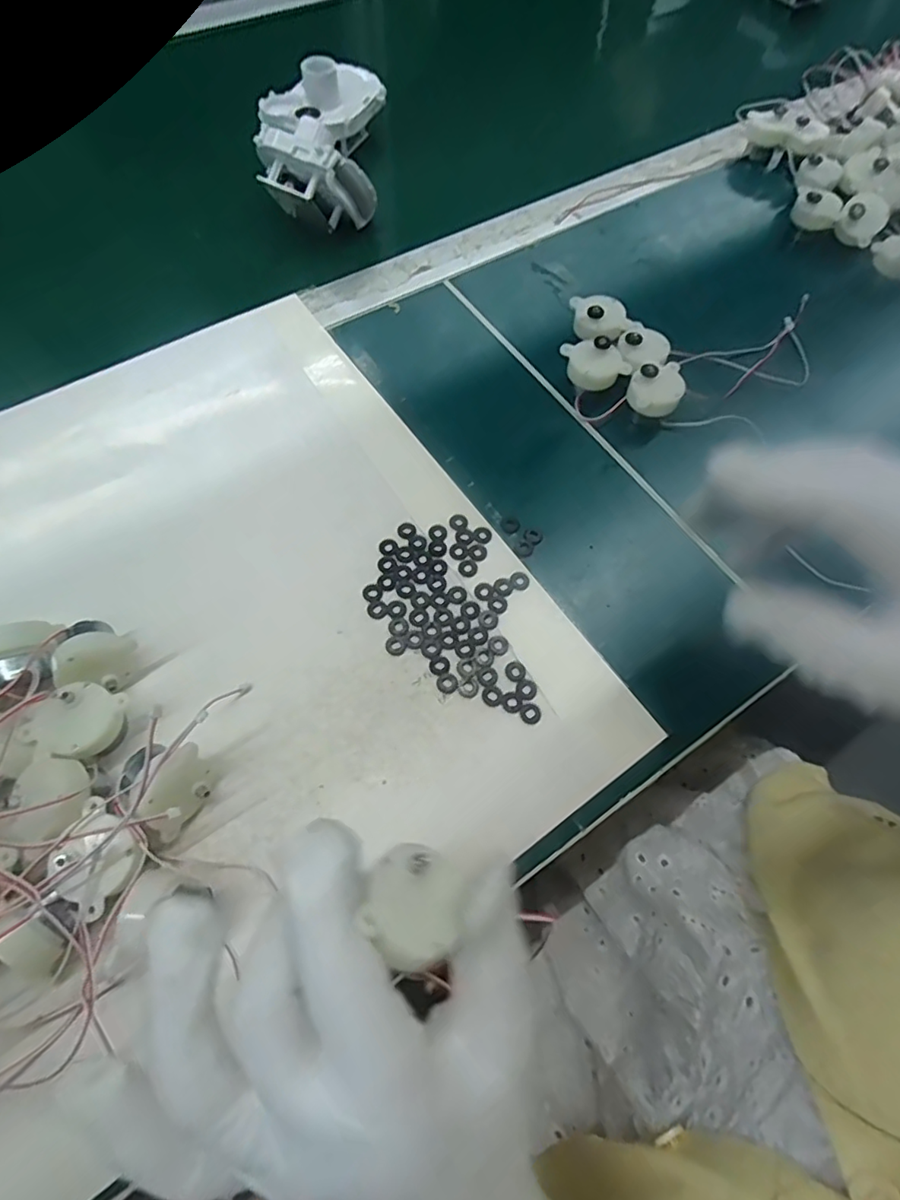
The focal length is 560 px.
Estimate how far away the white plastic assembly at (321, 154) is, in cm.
43.6
